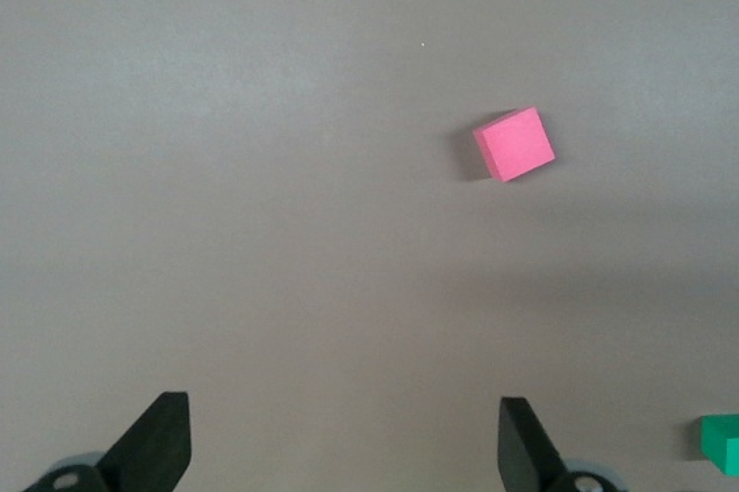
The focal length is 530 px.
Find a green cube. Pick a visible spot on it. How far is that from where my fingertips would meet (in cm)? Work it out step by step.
Where the fingertips would meet: pixel (344, 426), depth ~ 16.4 cm
Green cube: pixel (734, 442), depth ~ 61.3 cm
Ahead = object depth - fingertip depth = 61.3 - 16.4 = 44.9 cm
Right of the fingertips ~ 42.9 cm
Down from the fingertips ~ 19.0 cm
Total distance = sqrt(ahead**2 + right**2 + down**2) = sqrt(44.9**2 + 42.9**2 + 19.0**2) = 64.9 cm
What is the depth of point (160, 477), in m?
0.13
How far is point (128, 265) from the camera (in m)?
0.64
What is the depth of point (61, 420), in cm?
67.4
